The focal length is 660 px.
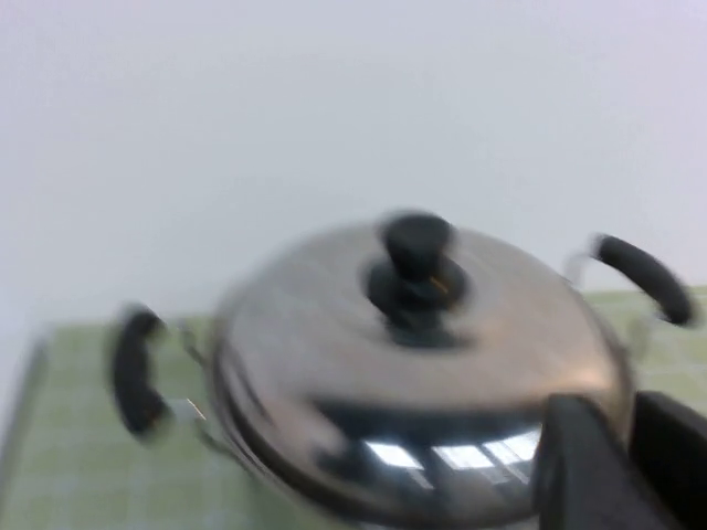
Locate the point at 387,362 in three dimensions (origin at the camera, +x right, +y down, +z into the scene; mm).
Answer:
(19, 45, 335)

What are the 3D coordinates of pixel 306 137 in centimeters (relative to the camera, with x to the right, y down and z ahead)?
(-3.3, -10.6, 51.5)

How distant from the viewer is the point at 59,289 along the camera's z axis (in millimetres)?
579

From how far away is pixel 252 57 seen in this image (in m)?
0.479

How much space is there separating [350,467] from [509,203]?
32.9 centimetres

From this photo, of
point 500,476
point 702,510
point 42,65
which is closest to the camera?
point 702,510

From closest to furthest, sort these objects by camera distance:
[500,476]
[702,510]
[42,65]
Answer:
1. [702,510]
2. [500,476]
3. [42,65]

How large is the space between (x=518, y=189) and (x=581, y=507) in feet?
1.651

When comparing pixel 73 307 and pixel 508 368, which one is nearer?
pixel 508 368

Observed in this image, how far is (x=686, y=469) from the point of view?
0.096 meters

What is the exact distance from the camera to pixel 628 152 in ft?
1.799

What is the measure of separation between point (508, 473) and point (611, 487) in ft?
0.759

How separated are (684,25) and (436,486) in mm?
398

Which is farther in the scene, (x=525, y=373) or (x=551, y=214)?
(x=551, y=214)

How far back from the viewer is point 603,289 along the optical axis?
2.072 feet

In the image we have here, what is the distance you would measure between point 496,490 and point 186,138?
34.8 cm

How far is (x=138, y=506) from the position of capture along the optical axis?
0.471m

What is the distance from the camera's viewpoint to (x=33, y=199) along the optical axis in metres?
0.528

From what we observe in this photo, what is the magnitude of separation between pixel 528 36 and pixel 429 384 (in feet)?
0.961

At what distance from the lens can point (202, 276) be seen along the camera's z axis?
0.581m

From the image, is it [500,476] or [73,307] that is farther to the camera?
[73,307]

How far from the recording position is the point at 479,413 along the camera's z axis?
1.019 feet

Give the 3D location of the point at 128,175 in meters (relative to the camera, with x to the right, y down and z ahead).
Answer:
(-0.172, -0.077, 0.523)
